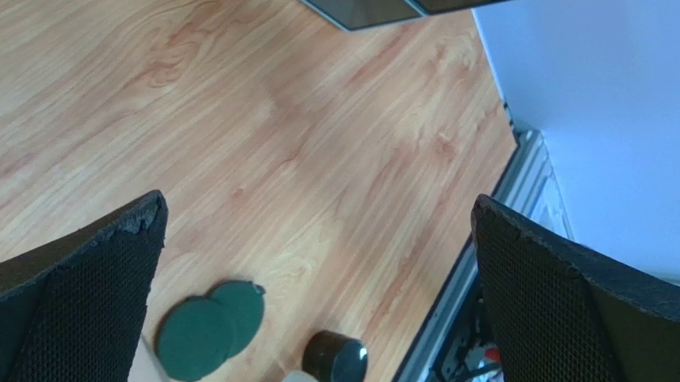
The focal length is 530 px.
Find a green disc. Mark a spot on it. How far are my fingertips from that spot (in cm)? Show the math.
Where the fingertips would meet: pixel (317, 205), depth ≈ 14.9 cm
Green disc: pixel (195, 335), depth ≈ 32.9 cm
Ahead = object depth − fingertip depth = 32.9 − 14.9 = 18.0 cm
Right of the fingertips ≈ -7.8 cm
Down from the fingertips ≈ 10.6 cm
Distance = √(ahead² + right² + down²) = √(18.0² + (-7.8)² + 10.6²) = 22.3 cm
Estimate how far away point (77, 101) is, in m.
0.290
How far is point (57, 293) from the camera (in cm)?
8.9
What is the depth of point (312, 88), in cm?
43.0
